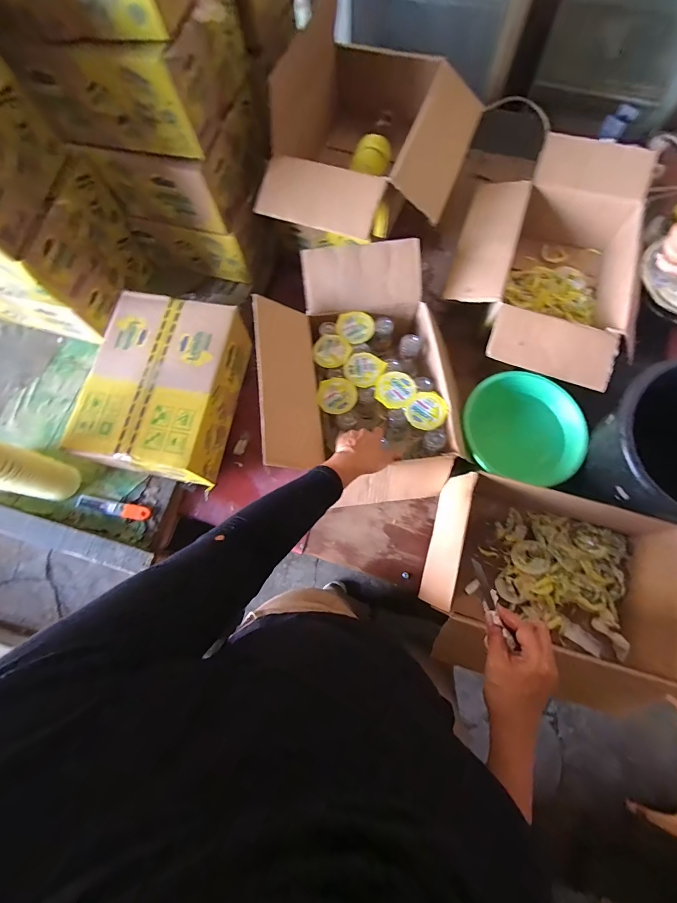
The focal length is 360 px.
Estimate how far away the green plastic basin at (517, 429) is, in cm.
76.4
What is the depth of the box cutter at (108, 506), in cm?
72.8
